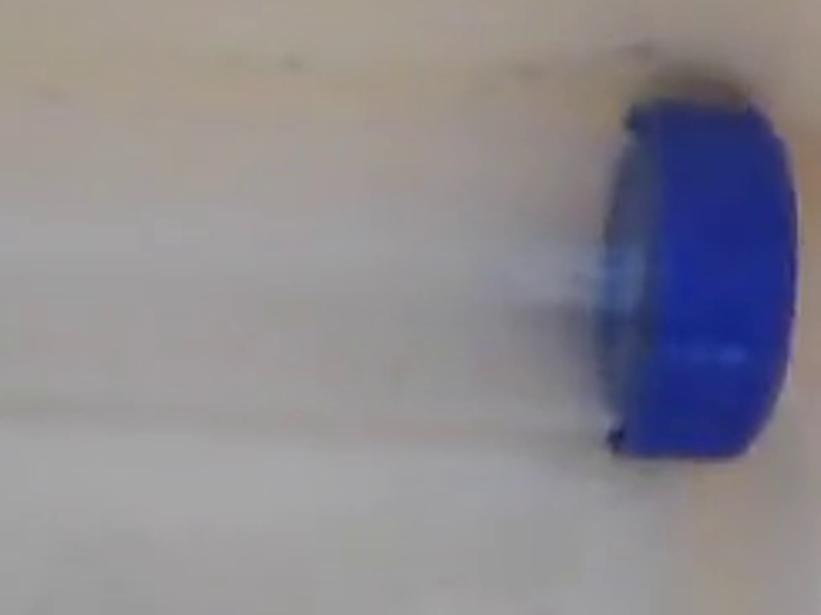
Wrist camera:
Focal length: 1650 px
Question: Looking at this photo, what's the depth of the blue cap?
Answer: 16.0cm

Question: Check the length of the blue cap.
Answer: 3.6cm

